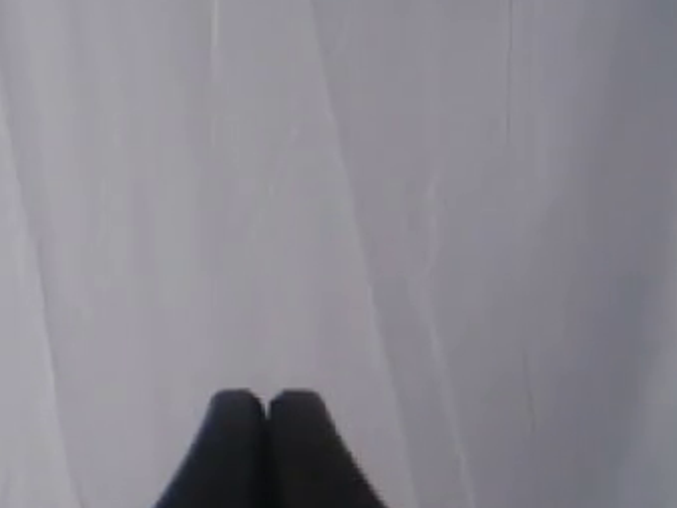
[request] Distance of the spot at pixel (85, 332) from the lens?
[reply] 72.6 cm.
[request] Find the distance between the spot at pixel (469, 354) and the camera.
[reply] 73.7 cm.
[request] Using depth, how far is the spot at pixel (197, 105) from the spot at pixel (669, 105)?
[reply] 33.4 cm.
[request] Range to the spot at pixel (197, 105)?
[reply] 70.9 cm.
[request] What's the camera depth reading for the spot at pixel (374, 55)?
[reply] 70.8 cm.
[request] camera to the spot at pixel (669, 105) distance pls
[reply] 72.0 cm.
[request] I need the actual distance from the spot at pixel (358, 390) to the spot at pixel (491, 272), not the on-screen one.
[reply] 12.9 cm.
